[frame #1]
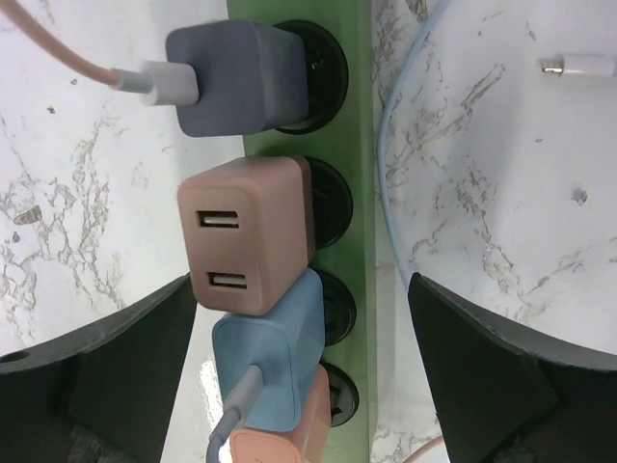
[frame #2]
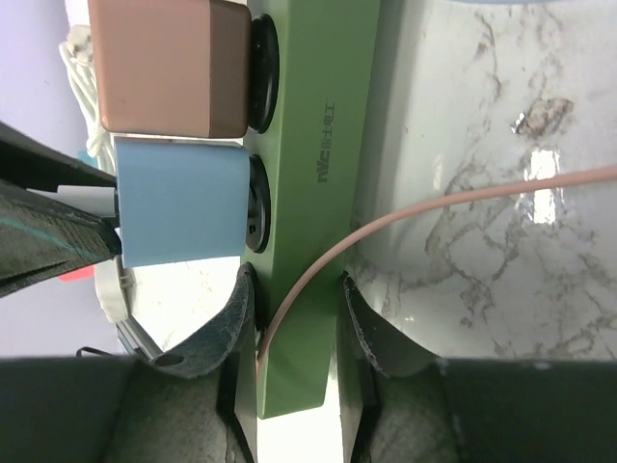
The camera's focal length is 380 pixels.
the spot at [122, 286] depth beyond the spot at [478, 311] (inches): 18.2
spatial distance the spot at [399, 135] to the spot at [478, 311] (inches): 2.5
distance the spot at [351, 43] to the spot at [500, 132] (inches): 1.9
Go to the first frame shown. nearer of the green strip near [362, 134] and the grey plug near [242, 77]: grey plug
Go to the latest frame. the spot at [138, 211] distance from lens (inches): 4.6
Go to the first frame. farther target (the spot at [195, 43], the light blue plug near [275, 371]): light blue plug near [275, 371]
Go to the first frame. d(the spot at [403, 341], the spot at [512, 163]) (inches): 3.8
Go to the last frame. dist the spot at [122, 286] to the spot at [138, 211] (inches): 20.6
